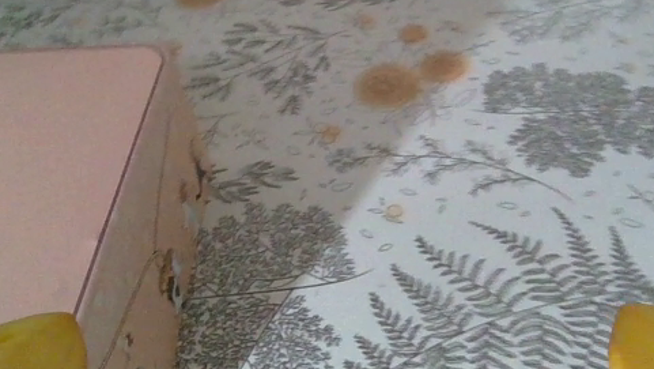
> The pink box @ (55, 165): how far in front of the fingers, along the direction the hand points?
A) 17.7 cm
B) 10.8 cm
B)
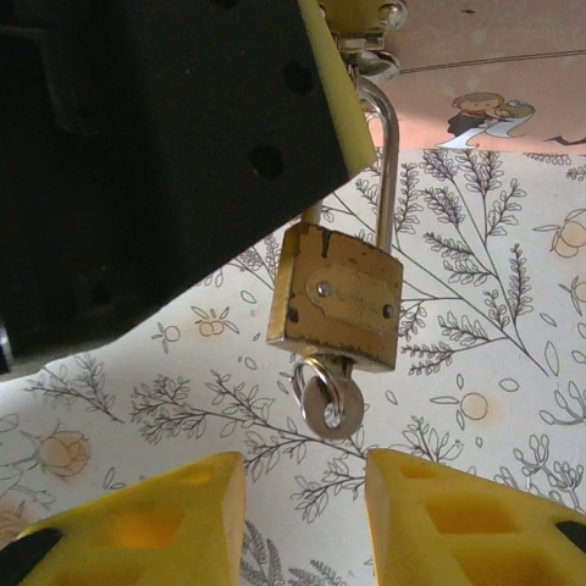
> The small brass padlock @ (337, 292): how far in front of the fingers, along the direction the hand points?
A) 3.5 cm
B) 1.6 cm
B)
